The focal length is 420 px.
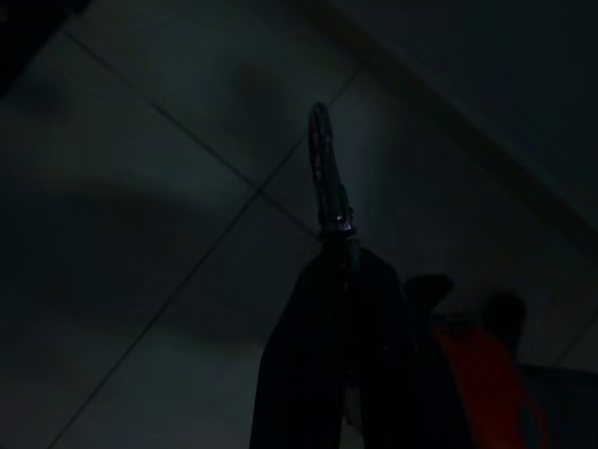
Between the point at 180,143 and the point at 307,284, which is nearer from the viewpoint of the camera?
the point at 307,284

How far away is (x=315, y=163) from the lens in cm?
11.4

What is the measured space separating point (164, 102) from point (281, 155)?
0.596ft

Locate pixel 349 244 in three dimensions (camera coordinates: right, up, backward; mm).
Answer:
(12, -5, -98)

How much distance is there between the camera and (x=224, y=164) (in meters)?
0.61

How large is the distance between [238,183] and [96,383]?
361 mm

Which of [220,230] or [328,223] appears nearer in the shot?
[328,223]

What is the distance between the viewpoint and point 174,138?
1.974 ft

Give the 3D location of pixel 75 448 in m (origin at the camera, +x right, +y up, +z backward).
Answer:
(-0.326, -0.327, -0.619)

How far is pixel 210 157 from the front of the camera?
604mm

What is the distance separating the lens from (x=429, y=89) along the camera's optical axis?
21.91 inches

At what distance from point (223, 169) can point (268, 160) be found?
0.217 feet

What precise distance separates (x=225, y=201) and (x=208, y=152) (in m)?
0.07

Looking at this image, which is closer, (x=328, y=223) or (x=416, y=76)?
(x=328, y=223)

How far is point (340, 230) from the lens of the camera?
96 millimetres

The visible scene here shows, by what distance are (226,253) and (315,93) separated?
0.26 m

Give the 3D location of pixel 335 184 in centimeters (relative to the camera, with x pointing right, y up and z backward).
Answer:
(0.9, 1.0, -10.3)

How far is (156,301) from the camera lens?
62.0 centimetres

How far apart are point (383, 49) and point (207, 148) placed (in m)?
0.28

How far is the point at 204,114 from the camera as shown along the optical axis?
59.7 centimetres

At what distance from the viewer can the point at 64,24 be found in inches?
22.89
